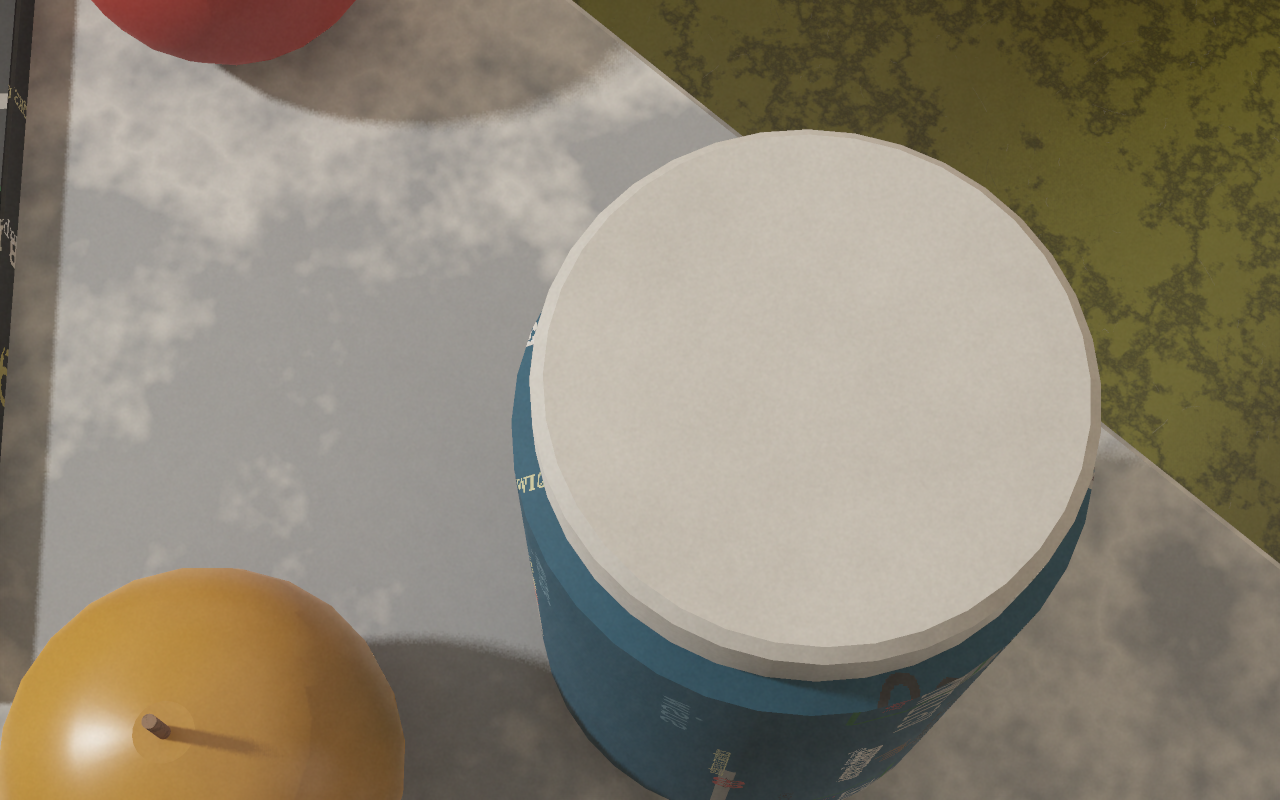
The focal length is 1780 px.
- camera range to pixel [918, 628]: 24.1 centimetres.
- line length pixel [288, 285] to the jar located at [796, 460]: 19.4 centimetres.
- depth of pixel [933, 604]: 24.3 centimetres.
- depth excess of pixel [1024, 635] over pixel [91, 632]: 6.4 centimetres.
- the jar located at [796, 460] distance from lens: 25.0 centimetres.
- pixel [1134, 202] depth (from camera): 138.8 centimetres.
